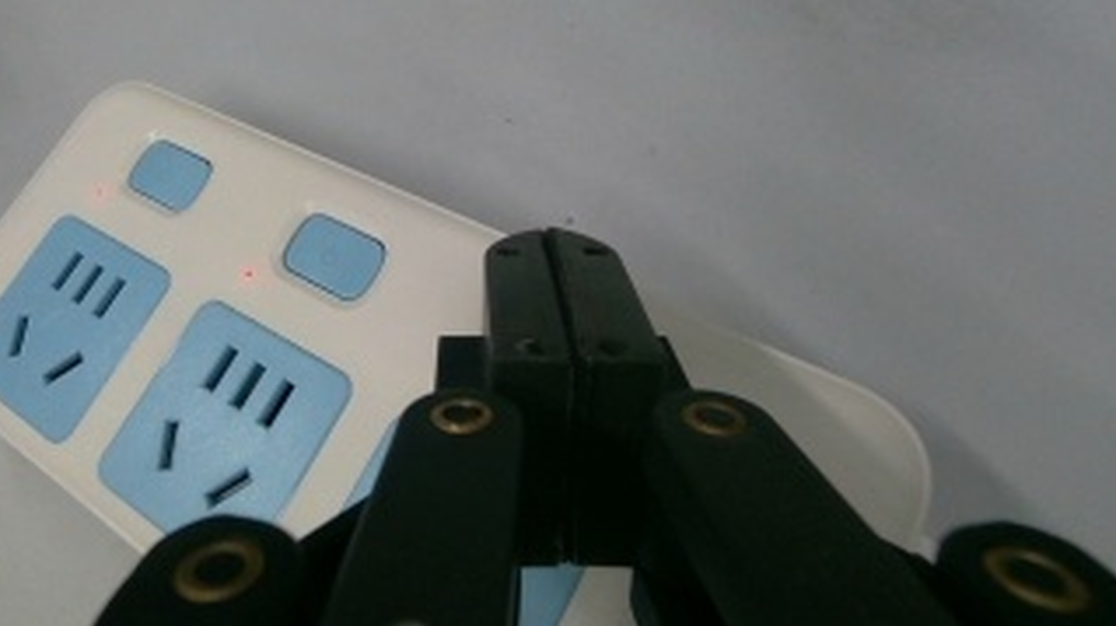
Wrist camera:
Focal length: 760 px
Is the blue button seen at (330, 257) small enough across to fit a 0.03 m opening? yes
